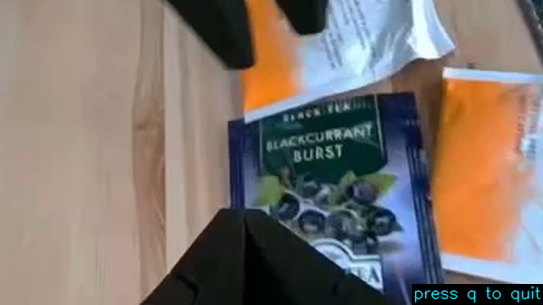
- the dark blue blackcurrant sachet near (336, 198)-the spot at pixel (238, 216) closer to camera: The spot at pixel (238, 216).
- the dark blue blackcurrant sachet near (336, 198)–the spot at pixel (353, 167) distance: 0.5 inches.
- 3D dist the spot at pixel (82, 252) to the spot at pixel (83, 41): 4.1 inches.
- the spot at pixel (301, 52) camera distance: 7.6 inches.
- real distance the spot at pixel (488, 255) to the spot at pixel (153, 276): 4.3 inches.
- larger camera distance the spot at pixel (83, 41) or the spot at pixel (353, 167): The spot at pixel (83, 41).
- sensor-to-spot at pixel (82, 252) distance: 7.7 inches.
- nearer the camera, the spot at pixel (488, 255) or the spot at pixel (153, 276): The spot at pixel (488, 255).
